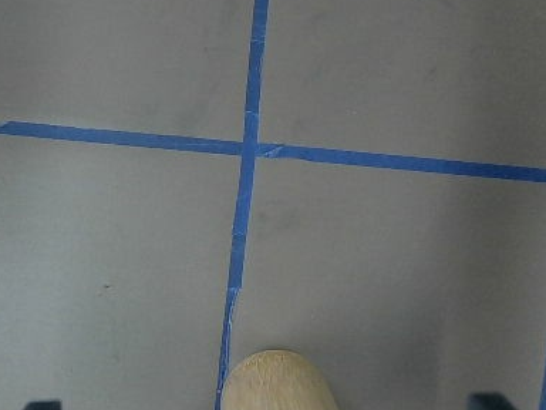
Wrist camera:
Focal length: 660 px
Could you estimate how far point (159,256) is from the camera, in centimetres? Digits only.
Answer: 47.9
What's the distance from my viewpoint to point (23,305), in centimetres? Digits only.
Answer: 47.7
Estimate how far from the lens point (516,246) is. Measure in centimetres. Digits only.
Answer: 49.8
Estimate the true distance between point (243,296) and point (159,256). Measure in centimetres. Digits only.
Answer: 6.8
